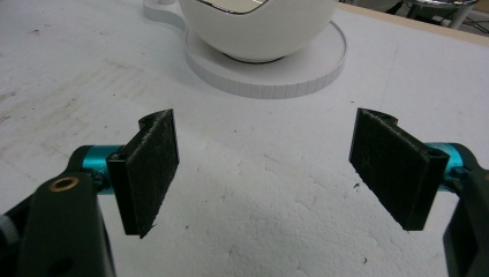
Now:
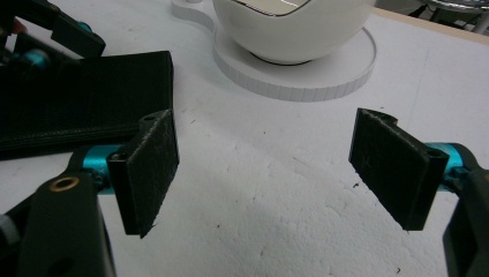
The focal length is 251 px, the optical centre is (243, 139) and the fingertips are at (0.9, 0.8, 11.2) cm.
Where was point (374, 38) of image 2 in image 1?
[343, 32]
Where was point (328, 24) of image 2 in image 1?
[293, 20]
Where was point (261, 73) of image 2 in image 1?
[232, 72]
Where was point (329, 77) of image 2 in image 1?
[300, 74]
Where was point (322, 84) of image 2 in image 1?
[293, 81]
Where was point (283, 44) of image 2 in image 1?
[252, 42]
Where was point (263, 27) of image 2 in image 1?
[231, 26]
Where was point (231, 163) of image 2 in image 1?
[201, 163]
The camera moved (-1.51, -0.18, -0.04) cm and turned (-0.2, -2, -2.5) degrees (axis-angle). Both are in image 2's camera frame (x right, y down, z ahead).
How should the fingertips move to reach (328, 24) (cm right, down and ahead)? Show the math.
Same point in image 1: (293, 20)
Lens distortion: small
With the camera's turn undone = (293, 20) rotated by (0.2, 2, 2.5) degrees = (307, 20)
Shift in x = 307 − 328 = -21 px
Pixels from centre = 307 − 243 = 64 px
Depth = (focal length × move right − pixels from centre × move ahead) ÷ shift = (251 × (-1.51) − 64 × (-0.04)) ÷ (-21) = (-379.01 − (-2.56)) ÷ (-21) = -376.45 ÷ (-21) = 17.9 cm
Right of the camera = (x − centre x) × depth ÷ focal length = (328 − 243) × 17.9 ÷ 251 = 6.1 cm
Down from the camera = (y − centre y) × depth ÷ focal length = (24 − 139) × 17.9 ÷ 251 = -8.2 cm
Offset = (right, down, depth) − fingertips = (6.1, -8.2, 17.9) − (0.9, 0.8, 11.2) = (5.2, -9.0, 6.7) cm
Is that point where the fingertips would close? no
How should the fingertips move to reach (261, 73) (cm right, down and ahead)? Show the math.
Same point in image 1: (232, 72)
Lens distortion: small
With the camera's turn undone = (232, 72) rotated by (0.2, 2, 2.5) degrees = (244, 71)
Shift in x = 244 − 261 = -17 px
Pixels from centre = 244 − 243 = 1 px
Depth = (focal length × move right − pixels from centre × move ahead) ÷ shift = (251 × (-1.51) − 1 × (-0.04)) ÷ (-17) = (-379.01 − (-0.04)) ÷ (-17) = -378.97 ÷ (-17) = 22.3 cm
Right of the camera = (x − centre x) × depth ÷ focal length = (261 − 243) × 22.3 ÷ 251 = 1.6 cm
Down from the camera = (y − centre y) × depth ÷ focal length = (73 − 139) × 22.3 ÷ 251 = -5.9 cm
Offset = (right, down, depth) − fingertips = (1.6, -5.9, 22.3) − (0.9, 0.8, 11.2) = (0.7, -6.7, 11.1) cm
Is that point where the fingertips would close? no
